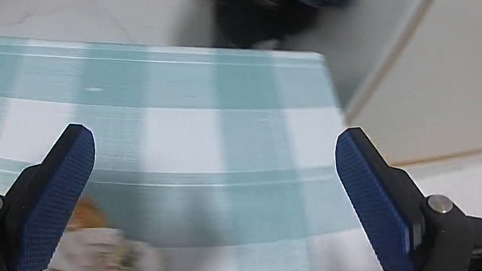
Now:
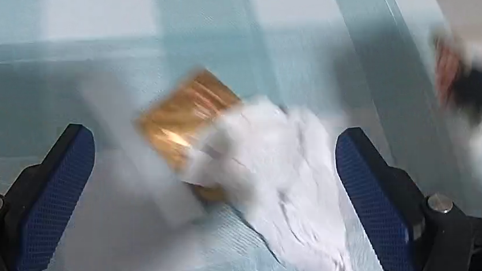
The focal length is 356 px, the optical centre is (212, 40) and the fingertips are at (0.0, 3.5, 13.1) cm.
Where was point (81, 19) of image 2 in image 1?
[21, 147]
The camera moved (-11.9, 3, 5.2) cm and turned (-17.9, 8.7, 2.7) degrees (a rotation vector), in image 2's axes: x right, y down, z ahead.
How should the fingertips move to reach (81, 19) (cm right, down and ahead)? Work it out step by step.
Same point in image 1: (21, 147)
Lens distortion: too large to triangulate
Depth by eye ≈ 18.8 cm
Right of the camera ≈ -7.2 cm
Down from the camera ≈ -1.1 cm
From the fingertips = (right, down, depth) - fingertips = (-7.2, -1.1, 18.8) - (0.0, 3.5, 13.1) = (-7.2, -4.6, 5.7) cm
Between the fingers? no
